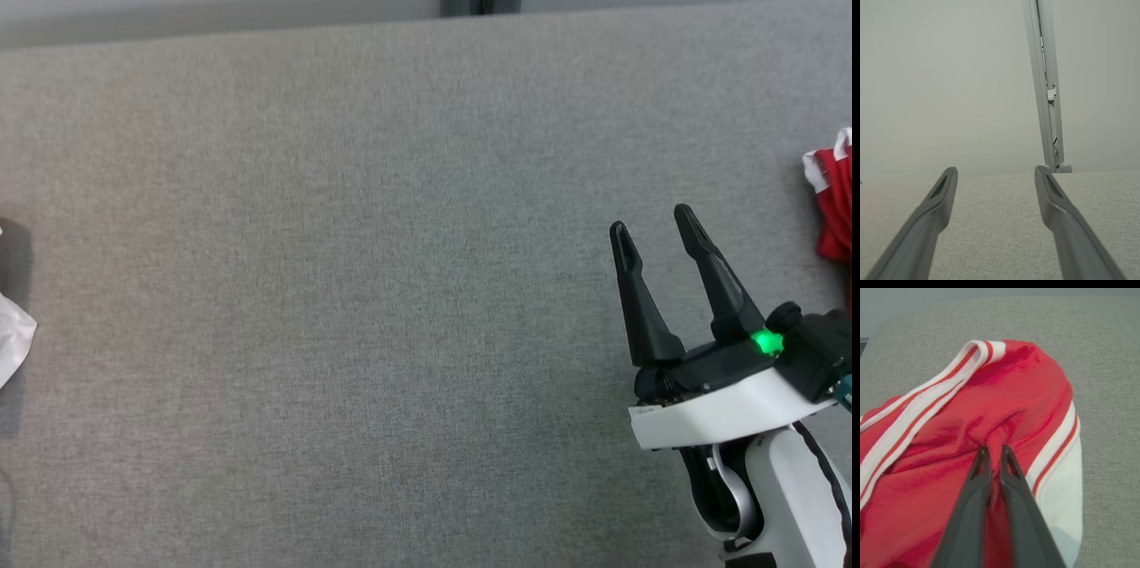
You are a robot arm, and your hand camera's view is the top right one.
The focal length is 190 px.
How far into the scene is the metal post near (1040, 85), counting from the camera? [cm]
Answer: 57.8 centimeters
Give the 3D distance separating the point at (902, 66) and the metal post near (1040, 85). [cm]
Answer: 46.2 centimeters
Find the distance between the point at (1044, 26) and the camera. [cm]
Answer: 52.7 centimeters
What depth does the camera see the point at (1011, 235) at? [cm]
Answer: 23.3 centimeters
